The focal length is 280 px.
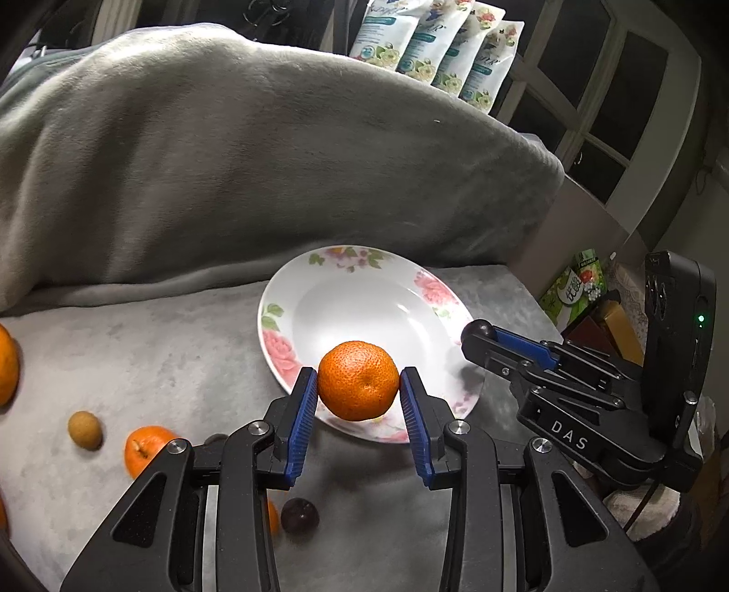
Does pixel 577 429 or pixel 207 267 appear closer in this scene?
pixel 577 429

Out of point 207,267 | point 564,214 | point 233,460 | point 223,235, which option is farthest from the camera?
point 564,214

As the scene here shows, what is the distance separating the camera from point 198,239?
188 mm

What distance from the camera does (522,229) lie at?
0.351m

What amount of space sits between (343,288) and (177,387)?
15.8 cm

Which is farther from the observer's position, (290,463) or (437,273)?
(437,273)

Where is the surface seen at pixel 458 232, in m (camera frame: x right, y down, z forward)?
(0.115, -0.082, 0.306)

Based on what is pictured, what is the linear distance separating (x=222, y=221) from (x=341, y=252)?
4.28 inches

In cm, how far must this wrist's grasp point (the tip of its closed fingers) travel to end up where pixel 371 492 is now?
8.5

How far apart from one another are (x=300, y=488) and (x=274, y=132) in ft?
0.724

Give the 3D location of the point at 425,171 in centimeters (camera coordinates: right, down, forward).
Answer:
(5.9, -11.8, 22.8)

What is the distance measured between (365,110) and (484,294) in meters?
0.251

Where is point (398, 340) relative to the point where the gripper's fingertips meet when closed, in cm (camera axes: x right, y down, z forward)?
(3.3, -0.3, 10.3)

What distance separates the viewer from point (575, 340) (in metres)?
0.588

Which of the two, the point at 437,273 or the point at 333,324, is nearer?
the point at 333,324

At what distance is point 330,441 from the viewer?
0.538 ft

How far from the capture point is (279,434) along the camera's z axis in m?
0.075

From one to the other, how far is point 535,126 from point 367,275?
159.5 centimetres

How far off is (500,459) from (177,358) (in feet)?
0.649

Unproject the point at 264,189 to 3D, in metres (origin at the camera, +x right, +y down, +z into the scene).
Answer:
(-0.067, -0.081, 0.180)

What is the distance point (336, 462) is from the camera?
6.11 inches

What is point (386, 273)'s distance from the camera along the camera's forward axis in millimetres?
262

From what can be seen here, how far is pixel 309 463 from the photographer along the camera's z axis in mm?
150

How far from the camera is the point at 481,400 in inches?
8.51

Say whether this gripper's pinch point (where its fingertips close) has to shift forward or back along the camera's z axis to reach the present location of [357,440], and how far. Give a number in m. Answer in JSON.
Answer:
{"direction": "forward", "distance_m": 0.038}

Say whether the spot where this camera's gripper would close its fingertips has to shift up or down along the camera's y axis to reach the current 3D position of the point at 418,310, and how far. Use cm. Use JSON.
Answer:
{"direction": "up", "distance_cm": 2.7}

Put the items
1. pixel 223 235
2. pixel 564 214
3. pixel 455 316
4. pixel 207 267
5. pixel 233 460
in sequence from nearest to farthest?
pixel 233 460 → pixel 223 235 → pixel 207 267 → pixel 455 316 → pixel 564 214
